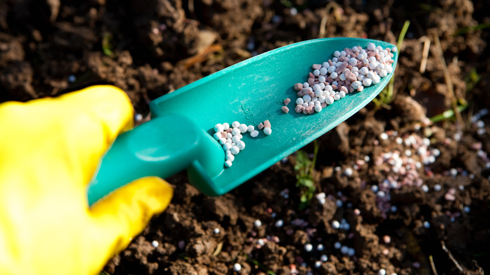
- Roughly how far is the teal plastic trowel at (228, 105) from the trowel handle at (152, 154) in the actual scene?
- 73 mm
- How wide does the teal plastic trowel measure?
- 68 mm
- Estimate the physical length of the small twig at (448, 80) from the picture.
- 76 mm
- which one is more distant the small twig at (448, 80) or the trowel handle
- the small twig
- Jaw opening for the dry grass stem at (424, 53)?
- 5 mm
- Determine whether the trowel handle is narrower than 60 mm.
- yes
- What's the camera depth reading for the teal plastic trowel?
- 360 mm
